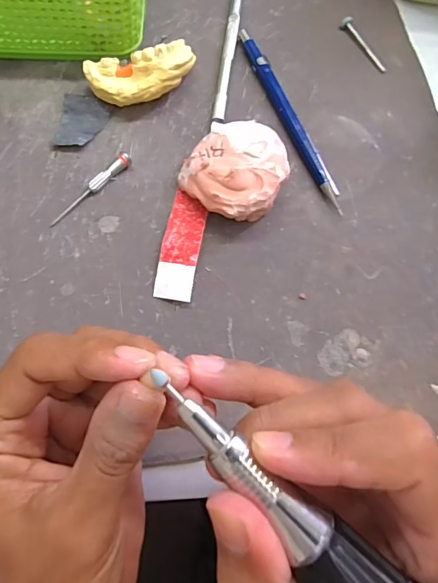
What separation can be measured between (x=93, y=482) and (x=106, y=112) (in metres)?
0.207

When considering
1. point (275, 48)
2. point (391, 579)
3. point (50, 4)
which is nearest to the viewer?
point (391, 579)

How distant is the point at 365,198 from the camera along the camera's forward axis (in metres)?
0.273

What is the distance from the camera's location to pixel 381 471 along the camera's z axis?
0.133 meters

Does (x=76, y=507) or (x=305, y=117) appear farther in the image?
(x=305, y=117)

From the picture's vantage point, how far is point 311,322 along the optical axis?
0.818ft

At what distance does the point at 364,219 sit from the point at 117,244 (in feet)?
0.468

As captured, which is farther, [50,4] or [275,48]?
[275,48]

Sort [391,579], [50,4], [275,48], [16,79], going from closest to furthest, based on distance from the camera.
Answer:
[391,579], [50,4], [16,79], [275,48]

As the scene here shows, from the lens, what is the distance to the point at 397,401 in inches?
9.71

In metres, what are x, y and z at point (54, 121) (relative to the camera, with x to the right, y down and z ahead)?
(-0.101, -0.104, 0.257)

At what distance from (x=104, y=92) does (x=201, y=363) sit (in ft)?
0.585

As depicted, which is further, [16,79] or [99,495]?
[16,79]

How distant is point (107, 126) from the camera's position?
26.1cm

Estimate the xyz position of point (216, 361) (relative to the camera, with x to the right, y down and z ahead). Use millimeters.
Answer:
(-1, 23, 161)

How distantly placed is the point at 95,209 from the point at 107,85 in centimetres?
7.4

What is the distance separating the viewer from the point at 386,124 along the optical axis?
11.24 inches

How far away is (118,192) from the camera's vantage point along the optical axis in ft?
0.828

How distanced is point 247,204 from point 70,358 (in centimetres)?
12.7

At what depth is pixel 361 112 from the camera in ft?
0.937

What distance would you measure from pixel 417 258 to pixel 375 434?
0.517 ft

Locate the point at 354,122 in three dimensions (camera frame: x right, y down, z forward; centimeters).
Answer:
(8.5, -10.7, 28.4)

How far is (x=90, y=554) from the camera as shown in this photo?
0.151 metres
